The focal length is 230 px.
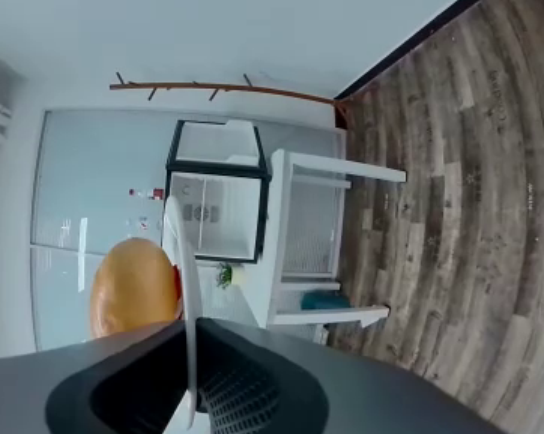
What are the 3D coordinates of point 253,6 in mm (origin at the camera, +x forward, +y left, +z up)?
(815, 14, 945)

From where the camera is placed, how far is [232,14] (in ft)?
2.798

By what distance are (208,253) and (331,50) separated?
1.292 metres

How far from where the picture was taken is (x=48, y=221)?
3.576 ft

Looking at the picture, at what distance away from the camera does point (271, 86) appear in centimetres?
155.4

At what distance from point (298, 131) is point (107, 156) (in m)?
1.377

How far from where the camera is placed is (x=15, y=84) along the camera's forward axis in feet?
2.842

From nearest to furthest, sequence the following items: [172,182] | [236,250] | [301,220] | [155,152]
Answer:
[172,182] < [236,250] < [155,152] < [301,220]

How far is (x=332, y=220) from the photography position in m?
1.740

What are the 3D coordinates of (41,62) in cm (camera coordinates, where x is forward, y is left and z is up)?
(80.8, 146.3, 109.0)

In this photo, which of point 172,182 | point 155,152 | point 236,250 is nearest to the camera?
point 172,182

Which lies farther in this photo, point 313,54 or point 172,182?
point 313,54

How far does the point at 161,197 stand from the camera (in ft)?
3.472

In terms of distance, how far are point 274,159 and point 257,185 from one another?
13.9cm

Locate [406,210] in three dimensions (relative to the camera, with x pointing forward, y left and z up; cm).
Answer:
(122.5, -72.7, 2.7)

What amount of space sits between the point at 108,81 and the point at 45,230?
120.8cm

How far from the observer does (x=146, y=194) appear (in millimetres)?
1037

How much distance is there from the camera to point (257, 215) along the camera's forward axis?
1050 mm

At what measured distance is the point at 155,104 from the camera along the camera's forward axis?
1297 mm

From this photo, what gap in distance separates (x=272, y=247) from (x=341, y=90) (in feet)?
4.377

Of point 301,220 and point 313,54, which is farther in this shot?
point 301,220

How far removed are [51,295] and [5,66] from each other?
1.815 meters

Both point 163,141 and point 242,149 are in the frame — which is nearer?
point 242,149
